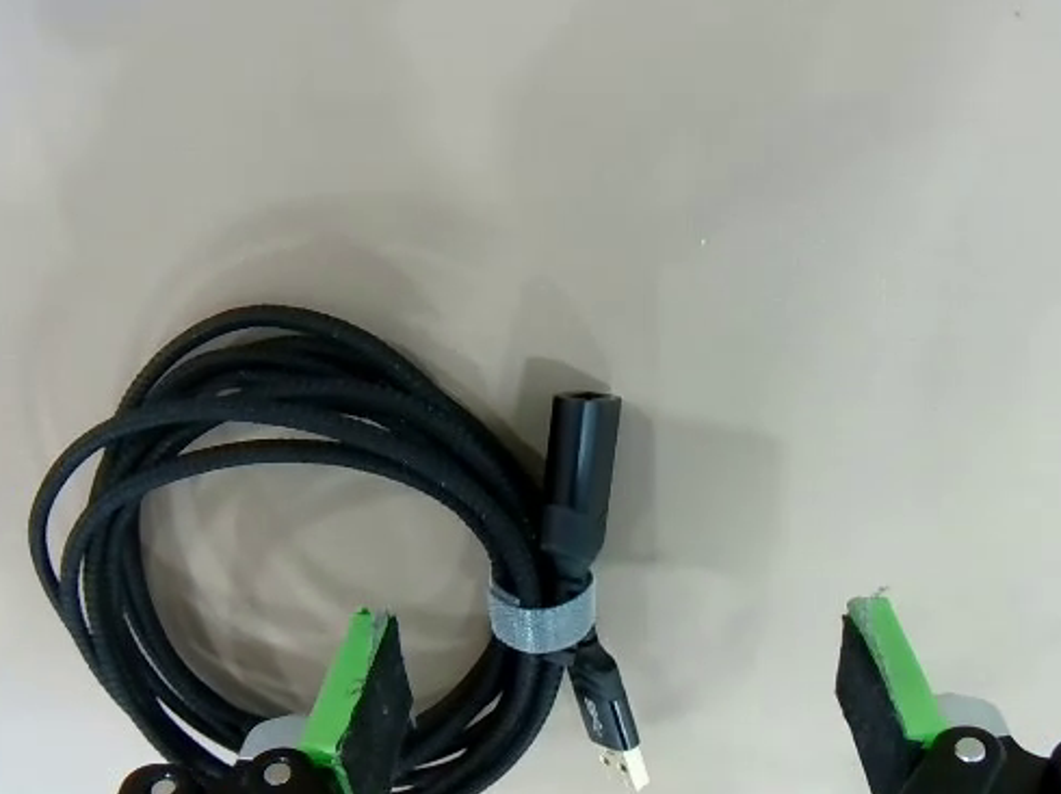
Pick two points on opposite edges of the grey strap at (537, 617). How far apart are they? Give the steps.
True span ≈ 2.1 cm
Endpoints: (490, 619), (594, 615)
Span in pixels = √((594 - 490)² + (619 - 615)²) = 104 px
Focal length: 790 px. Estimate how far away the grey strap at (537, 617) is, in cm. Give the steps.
Depth = focal length · true span / span in pixels = 790 · 2.1 / 104 = 16.0 cm
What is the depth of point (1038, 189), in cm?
15.1
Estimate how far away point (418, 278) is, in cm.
14.9
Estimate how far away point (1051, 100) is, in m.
0.14
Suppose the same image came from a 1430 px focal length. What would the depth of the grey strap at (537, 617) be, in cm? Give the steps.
Depth = focal length · true span / span in pixels = 1430 · 2.1 / 104 = 28.9 cm
